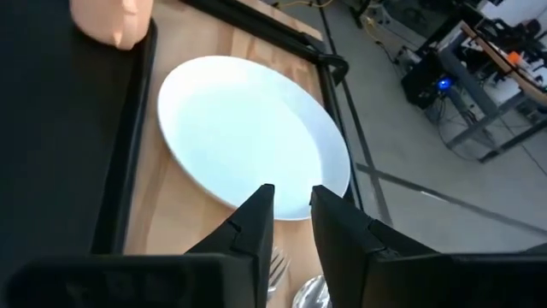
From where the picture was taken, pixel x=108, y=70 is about 32.1 cm away.
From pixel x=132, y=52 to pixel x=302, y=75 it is 29.5 cm.
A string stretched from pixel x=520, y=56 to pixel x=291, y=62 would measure 323.6 cm.
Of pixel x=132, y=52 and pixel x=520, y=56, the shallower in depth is pixel x=132, y=52.
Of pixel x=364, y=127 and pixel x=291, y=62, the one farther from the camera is pixel x=364, y=127.
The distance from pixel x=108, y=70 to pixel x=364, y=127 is 217.1 cm.
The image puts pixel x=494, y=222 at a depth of 227.6 cm.
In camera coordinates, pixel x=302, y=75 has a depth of 52.7 cm.
